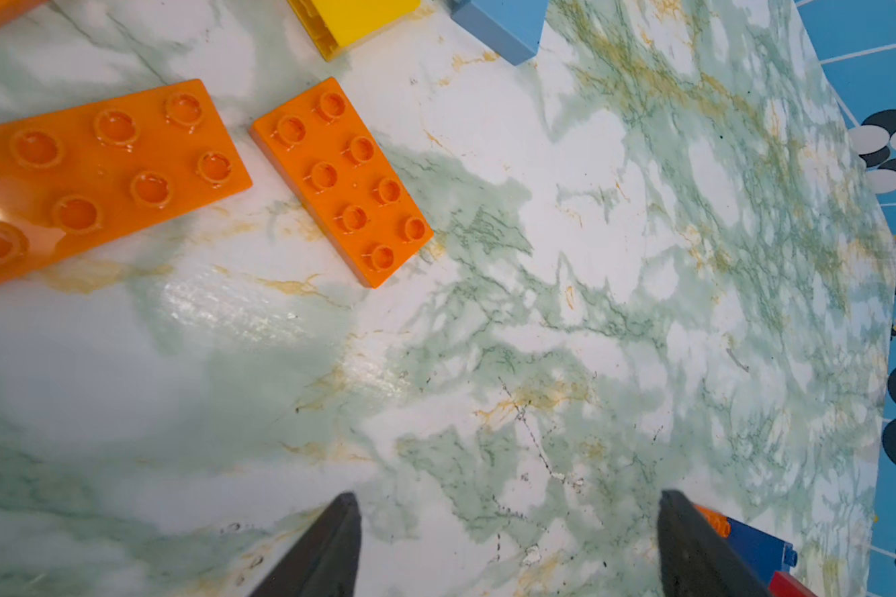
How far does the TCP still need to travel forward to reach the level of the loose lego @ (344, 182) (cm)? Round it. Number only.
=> 9
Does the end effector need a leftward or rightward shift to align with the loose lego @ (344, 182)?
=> left
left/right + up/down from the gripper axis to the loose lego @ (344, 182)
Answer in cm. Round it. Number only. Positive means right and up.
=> [-5, 4]
